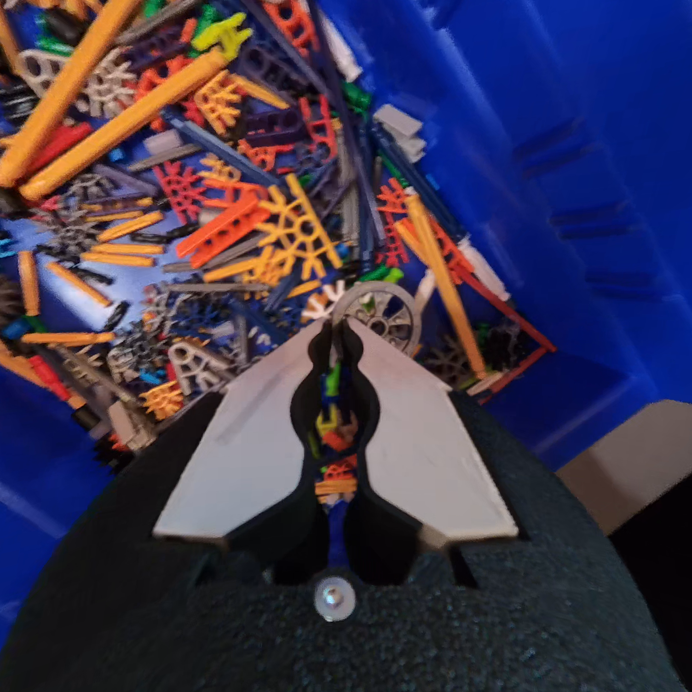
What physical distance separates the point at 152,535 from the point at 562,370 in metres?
0.163

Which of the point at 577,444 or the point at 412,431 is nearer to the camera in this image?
the point at 412,431

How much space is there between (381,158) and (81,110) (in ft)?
0.359

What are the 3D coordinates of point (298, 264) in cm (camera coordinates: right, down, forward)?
(-1.9, -3.3, 15.4)

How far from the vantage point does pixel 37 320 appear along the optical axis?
0.152 m

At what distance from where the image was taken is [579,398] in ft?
0.479

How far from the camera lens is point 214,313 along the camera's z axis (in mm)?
154

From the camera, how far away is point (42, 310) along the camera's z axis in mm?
153

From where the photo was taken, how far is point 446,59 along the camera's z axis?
0.348 feet

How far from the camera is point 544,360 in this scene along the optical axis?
17.3 centimetres

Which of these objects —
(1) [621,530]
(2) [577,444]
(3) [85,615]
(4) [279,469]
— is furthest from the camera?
(1) [621,530]

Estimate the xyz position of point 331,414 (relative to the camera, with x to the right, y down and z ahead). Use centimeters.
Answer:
(-0.6, 3.2, 17.0)

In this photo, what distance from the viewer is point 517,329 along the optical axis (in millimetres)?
169

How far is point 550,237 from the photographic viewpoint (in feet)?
0.409

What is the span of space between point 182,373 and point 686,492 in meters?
0.354

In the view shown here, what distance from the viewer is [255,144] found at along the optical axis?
14.4cm

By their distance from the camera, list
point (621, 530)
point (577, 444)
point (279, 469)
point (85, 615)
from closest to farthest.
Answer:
point (85, 615) < point (279, 469) < point (577, 444) < point (621, 530)

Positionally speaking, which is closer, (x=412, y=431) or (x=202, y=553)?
(x=202, y=553)

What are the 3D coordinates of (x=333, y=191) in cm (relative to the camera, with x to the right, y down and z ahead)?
(-0.5, -6.1, 15.0)

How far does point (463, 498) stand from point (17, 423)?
6.40 inches

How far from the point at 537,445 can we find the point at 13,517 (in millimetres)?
185

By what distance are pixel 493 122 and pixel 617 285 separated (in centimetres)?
6.2
